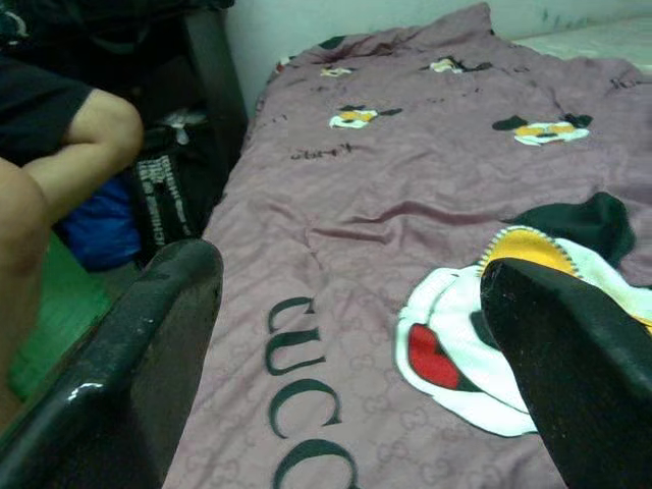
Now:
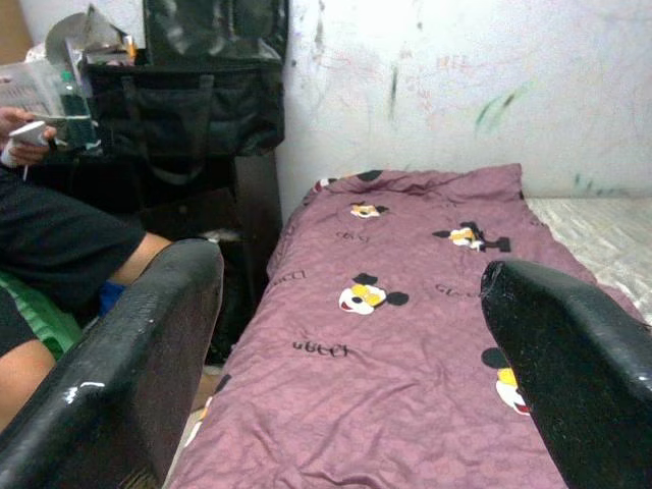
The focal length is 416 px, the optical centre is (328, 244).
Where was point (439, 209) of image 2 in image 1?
[412, 56]
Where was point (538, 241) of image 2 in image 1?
[521, 56]
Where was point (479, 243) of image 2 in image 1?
[460, 70]
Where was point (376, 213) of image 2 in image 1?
[347, 71]
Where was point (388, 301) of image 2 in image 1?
[381, 115]
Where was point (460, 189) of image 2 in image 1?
[429, 39]
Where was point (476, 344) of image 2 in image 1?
[484, 122]
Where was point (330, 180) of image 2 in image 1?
[291, 58]
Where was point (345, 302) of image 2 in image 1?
[336, 124]
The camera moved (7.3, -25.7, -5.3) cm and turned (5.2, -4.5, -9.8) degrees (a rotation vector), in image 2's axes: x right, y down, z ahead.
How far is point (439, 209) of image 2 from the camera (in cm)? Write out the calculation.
Match in image 1: (412, 56)
Lens distortion: small
Without the rotation = (412, 56) rotated by (-5.2, 4.5, 9.8) degrees = (470, 115)
Shift in y = 115 − 209 = -94 px
Pixels from centre = 115 − 244 = -129 px
Depth = (focal length × move down − pixels from centre × move ahead) ÷ shift = (416 × (-25.7) − (-129) × (-5.3)) ÷ (-94) = (-10691.2 − 683.7) ÷ (-94) = -11374.9 ÷ (-94) = 121.0 cm
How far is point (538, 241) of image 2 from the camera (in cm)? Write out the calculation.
Match in image 1: (521, 56)
Lens distortion: small
Without the rotation = (521, 56) rotated by (-5.2, 4.5, 9.8) degrees = (582, 131)
Shift in y = 131 − 241 = -110 px
Pixels from centre = 131 − 244 = -113 px
Depth = (focal length × move down − pixels from centre × move ahead) ÷ shift = (416 × (-25.7) − (-113) × (-5.3)) ÷ (-110) = (-10691.2 − 598.9) ÷ (-110) = -11290.1 ÷ (-110) = 102.6 cm
